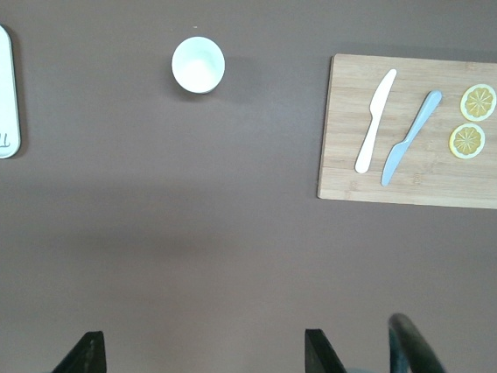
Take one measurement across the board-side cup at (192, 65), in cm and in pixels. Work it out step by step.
Real size ~ 7.7 cm
Opposite edges: (171, 65), (224, 65)
Size in the image = 224 - 171 = 53 px
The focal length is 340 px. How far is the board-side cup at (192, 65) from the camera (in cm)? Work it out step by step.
Distance from the camera = focal length * real size / size in the image = 340 * 7.7 / 53 = 49.4 cm
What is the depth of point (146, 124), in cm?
58.3
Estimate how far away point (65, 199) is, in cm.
60.7
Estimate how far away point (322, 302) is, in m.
0.64
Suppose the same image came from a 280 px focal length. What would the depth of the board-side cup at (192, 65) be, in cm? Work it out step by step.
Distance from the camera = focal length * real size / size in the image = 280 * 7.7 / 53 = 40.7 cm
